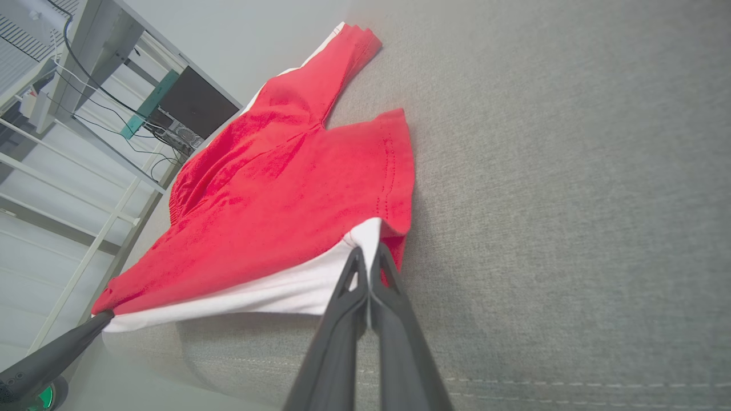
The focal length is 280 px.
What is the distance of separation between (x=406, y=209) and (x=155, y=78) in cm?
173.6

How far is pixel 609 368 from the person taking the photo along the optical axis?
3.52 inches

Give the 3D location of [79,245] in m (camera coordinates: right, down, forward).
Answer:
(-1.662, 0.100, 1.584)

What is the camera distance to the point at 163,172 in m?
1.713

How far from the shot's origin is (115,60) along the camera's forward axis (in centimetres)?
115.5

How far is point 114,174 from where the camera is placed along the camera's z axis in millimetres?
1662

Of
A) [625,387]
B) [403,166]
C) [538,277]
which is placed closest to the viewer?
[625,387]

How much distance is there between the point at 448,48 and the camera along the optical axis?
0.198 meters

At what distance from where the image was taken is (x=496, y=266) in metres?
0.123

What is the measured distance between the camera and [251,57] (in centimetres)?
78.7

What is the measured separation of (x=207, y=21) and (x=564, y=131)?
92.2 centimetres

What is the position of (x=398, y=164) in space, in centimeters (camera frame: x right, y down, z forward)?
(2.1, -3.9, 17.1)

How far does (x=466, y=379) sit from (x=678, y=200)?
4.00 inches

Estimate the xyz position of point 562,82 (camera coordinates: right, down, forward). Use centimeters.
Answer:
(9.6, -7.1, 13.3)

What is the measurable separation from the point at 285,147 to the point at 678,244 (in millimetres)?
256

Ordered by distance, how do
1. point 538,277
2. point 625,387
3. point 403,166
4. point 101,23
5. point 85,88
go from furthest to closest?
point 85,88 → point 101,23 → point 403,166 → point 538,277 → point 625,387

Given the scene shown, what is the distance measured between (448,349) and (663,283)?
0.079 meters

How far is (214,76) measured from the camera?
853 millimetres

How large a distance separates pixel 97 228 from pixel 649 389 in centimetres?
228.6

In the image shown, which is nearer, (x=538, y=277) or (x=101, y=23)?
(x=538, y=277)

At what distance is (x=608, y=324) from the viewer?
93 millimetres

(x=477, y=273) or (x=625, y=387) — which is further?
(x=477, y=273)

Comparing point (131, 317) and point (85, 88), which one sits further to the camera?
point (85, 88)
